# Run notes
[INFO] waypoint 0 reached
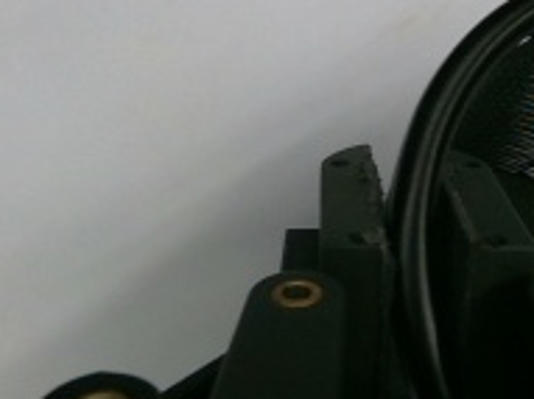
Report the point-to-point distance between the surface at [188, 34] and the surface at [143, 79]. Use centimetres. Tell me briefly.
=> About 2.2 centimeters.
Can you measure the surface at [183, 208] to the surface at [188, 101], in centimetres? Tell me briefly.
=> 3.6 centimeters
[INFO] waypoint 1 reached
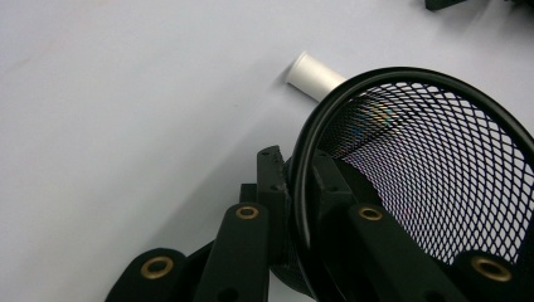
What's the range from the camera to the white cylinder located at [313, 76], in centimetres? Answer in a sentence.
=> That's 19.4 centimeters.
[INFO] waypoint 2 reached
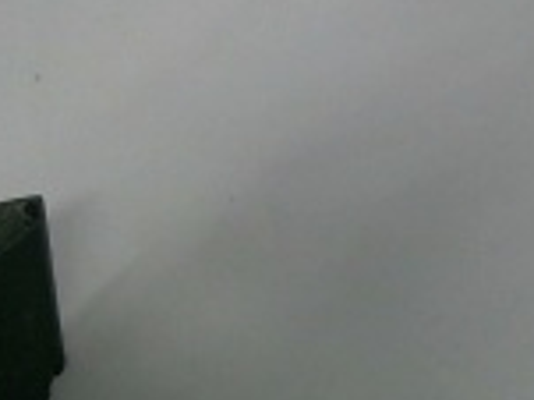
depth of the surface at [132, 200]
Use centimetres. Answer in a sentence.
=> The depth is 11.4 centimeters.
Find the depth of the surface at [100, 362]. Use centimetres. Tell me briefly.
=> 10.4 centimeters, roughly.
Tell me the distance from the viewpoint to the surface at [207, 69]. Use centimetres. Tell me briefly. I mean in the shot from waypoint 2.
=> Looks like 12.1 centimeters.
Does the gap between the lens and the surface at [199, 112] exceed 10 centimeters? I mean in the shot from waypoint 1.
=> Yes.
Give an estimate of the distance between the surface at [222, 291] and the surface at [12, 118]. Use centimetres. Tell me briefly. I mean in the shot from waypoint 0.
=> Best guess: 9.0 centimeters.
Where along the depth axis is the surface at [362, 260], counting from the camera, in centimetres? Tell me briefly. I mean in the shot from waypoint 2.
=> 10.5 centimeters or so.
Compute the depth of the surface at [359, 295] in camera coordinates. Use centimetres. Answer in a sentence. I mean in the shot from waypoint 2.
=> Its depth is about 10.3 centimeters.
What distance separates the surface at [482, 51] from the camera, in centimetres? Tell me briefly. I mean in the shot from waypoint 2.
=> Close to 11.6 centimeters.
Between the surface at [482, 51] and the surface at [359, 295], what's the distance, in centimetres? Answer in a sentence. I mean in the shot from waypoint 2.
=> My estimate is 4.4 centimeters.
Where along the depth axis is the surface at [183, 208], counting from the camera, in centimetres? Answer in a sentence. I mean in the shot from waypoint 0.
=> I'd say 19.1 centimeters.
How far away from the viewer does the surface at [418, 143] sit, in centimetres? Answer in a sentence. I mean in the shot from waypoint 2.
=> Its depth is about 11.1 centimeters.
